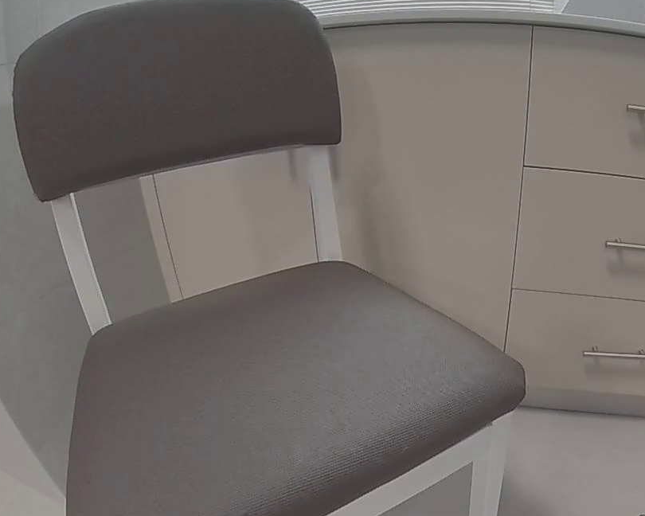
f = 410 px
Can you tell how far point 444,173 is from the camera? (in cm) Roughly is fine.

About 67 cm.

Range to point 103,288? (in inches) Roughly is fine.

About 34 in.

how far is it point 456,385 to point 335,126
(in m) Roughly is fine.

About 0.39 m.

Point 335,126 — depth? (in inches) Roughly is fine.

About 22 in.

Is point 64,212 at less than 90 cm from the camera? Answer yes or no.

Yes.

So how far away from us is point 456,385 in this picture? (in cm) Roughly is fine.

About 30 cm.

